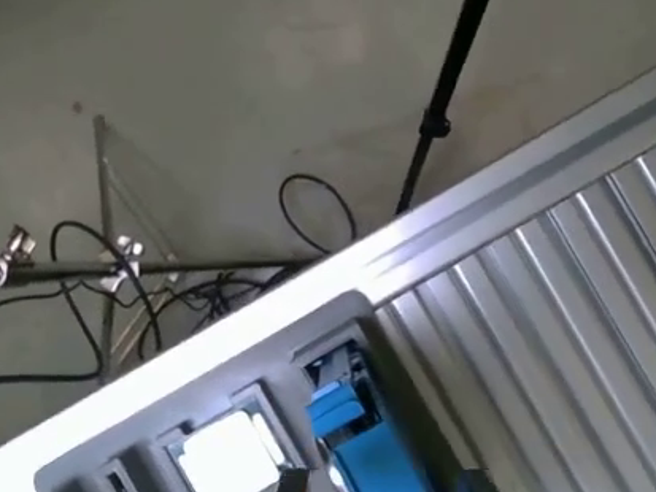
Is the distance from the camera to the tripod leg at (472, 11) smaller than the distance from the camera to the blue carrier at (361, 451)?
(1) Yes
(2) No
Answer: (2) No
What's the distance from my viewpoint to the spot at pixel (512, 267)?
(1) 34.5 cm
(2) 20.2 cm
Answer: (1) 34.5 cm
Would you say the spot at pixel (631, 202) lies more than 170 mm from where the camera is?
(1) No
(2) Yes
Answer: (2) Yes
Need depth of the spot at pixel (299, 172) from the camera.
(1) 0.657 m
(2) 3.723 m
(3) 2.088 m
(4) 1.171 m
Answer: (4) 1.171 m
